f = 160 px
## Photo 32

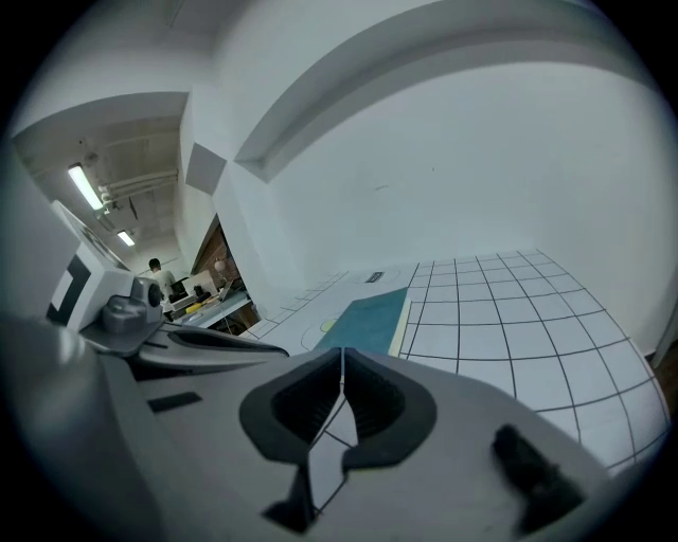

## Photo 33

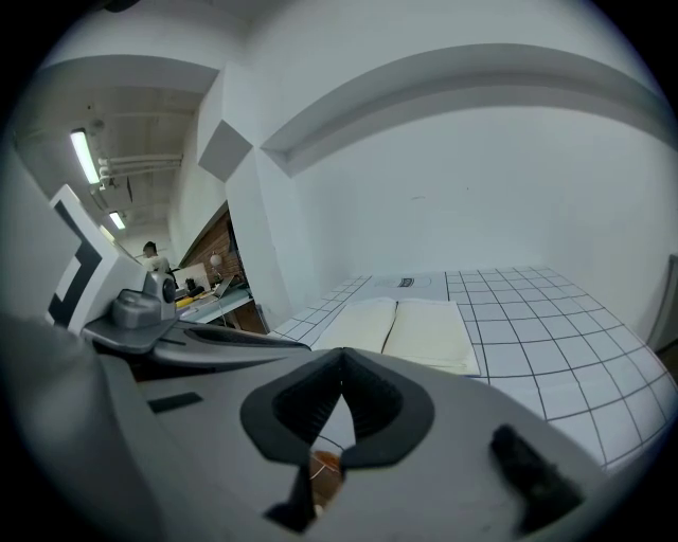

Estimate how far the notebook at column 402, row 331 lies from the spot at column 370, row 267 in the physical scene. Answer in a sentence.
The spot at column 370, row 267 and the notebook at column 402, row 331 are 431 mm apart.

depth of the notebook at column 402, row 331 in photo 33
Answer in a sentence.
The notebook at column 402, row 331 in photo 33 sits 271 mm from the camera.

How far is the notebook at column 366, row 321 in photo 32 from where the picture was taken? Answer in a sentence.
The distance from the camera to the notebook at column 366, row 321 in photo 32 is 275 mm.

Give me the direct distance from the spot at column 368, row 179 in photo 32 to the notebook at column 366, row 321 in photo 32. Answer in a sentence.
As the crow flies, the spot at column 368, row 179 in photo 32 to the notebook at column 366, row 321 in photo 32 is 465 mm.

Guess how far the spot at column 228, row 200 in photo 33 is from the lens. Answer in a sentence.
As far as I can tell, the spot at column 228, row 200 in photo 33 is 823 mm from the camera.

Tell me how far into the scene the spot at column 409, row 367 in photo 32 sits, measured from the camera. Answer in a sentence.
The distance from the camera to the spot at column 409, row 367 in photo 32 is 69 mm.

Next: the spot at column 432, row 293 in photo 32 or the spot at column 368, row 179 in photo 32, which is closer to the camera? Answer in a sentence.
Looking at the spot at column 432, row 293 in photo 32 and the spot at column 368, row 179 in photo 32, what sits nearer the lens is the spot at column 432, row 293 in photo 32.

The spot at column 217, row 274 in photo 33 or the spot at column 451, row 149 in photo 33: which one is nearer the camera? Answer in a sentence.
Comparing the spot at column 217, row 274 in photo 33 with the spot at column 451, row 149 in photo 33, the nearer to the camera is the spot at column 451, row 149 in photo 33.

